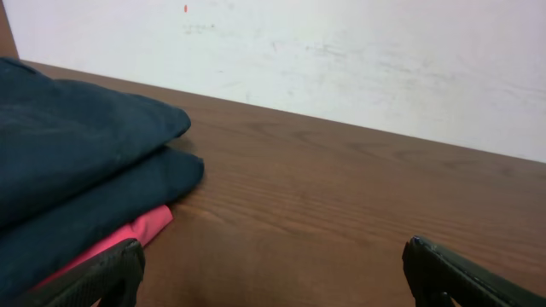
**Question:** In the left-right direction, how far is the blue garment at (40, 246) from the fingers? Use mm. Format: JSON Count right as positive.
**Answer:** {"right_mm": -159}

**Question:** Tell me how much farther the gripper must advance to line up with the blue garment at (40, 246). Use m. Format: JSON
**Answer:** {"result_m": 0.069}

